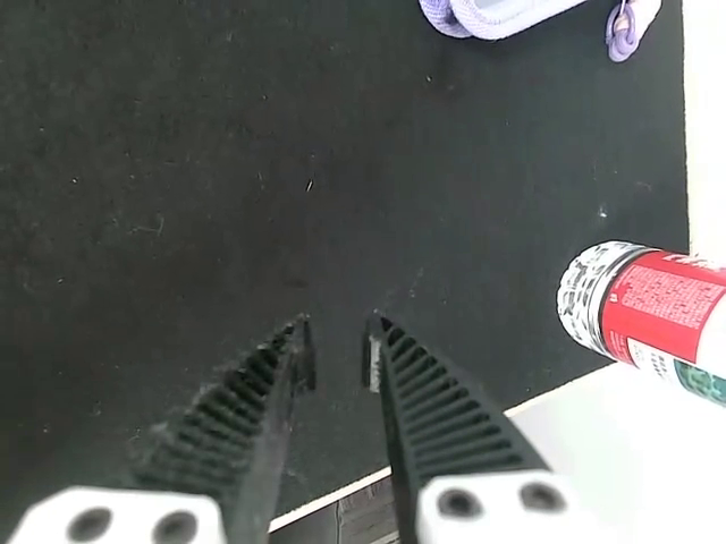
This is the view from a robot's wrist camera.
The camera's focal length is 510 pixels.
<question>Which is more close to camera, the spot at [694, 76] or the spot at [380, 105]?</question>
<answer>The spot at [380, 105]</answer>
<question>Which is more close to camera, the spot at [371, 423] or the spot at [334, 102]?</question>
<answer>The spot at [334, 102]</answer>
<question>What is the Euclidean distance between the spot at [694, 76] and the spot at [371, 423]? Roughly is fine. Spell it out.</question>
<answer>Twenty-six centimetres</answer>
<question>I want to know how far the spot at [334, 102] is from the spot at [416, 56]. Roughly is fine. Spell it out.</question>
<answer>Four centimetres</answer>
